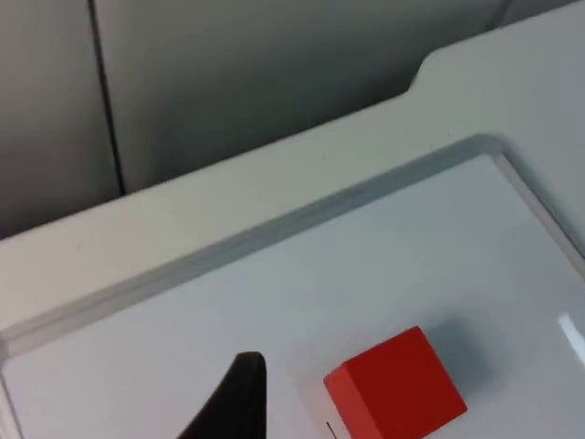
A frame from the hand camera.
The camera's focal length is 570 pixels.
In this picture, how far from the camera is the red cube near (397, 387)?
Around 0.299 metres.
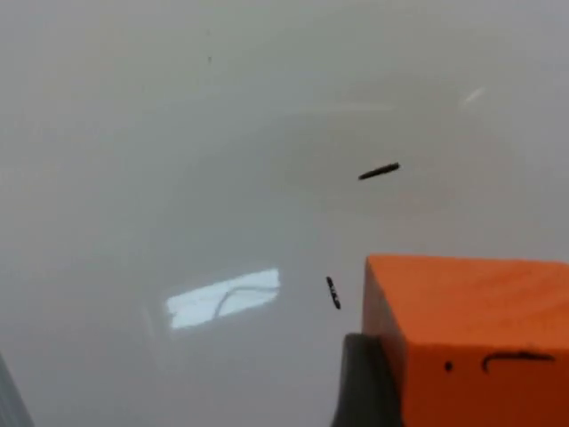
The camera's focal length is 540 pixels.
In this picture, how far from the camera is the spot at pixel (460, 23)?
Around 0.173 metres.
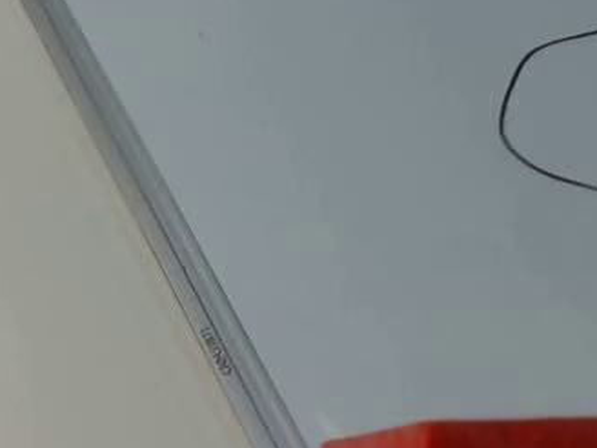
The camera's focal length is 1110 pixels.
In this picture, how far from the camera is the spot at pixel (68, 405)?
Around 0.417 metres.
